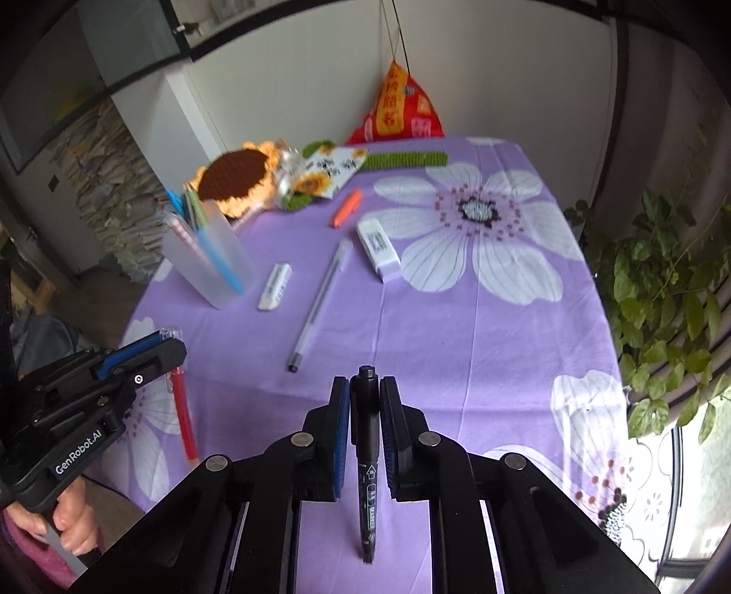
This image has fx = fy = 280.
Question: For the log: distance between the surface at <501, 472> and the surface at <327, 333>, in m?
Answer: about 0.189m

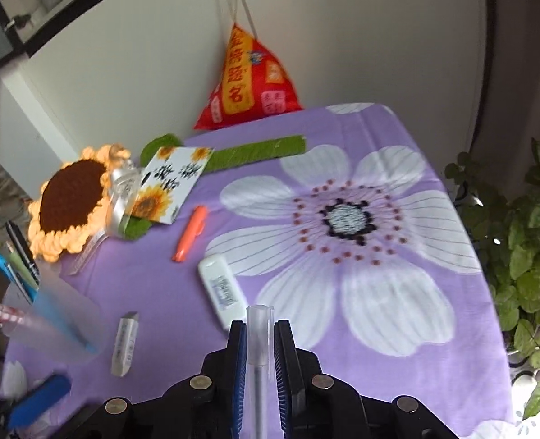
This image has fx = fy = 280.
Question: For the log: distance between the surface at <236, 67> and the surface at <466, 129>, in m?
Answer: about 0.632m

